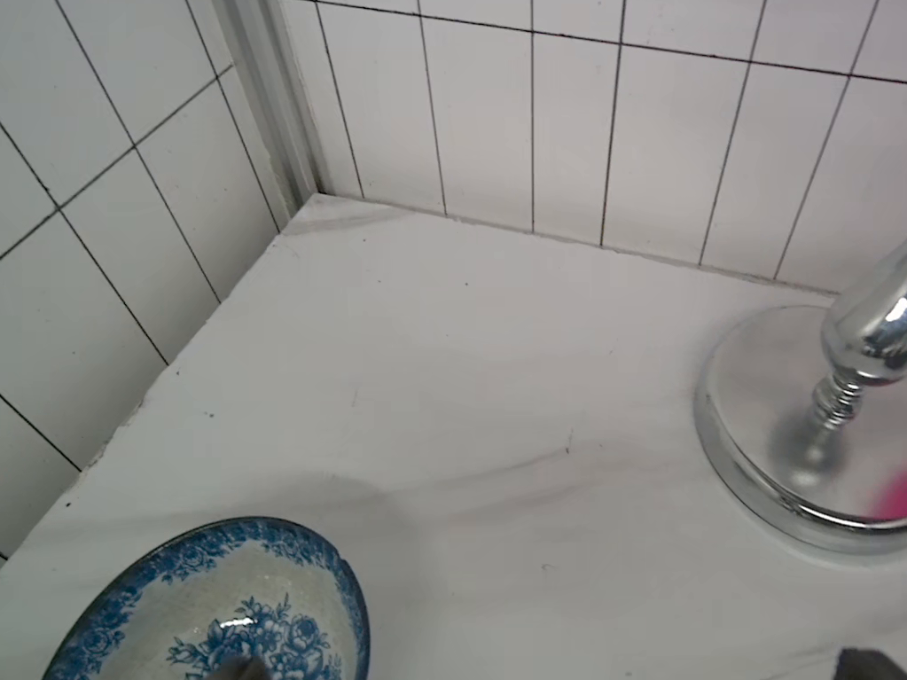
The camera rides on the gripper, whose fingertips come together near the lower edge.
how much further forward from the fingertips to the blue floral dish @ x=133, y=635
114 mm or so.
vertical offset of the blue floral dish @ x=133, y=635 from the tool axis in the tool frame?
Move the gripper 137 mm down.
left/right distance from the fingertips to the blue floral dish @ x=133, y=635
Approximately 171 mm left.
